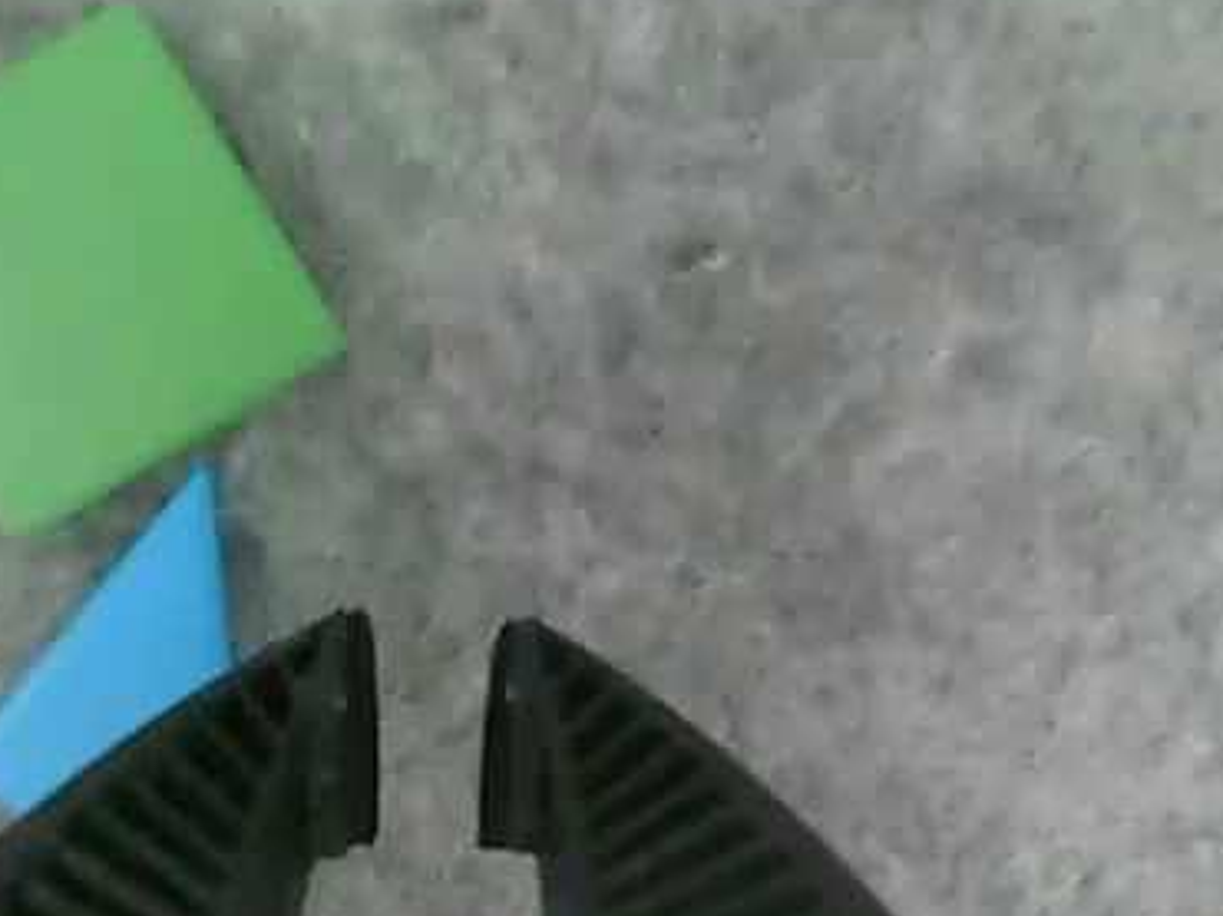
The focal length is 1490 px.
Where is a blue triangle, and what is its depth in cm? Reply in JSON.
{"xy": [117, 646], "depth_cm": 13.3}
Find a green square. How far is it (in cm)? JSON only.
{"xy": [64, 262], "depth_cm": 13.1}
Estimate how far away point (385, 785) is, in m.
0.146
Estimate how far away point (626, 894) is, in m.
0.095
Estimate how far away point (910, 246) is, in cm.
14.9
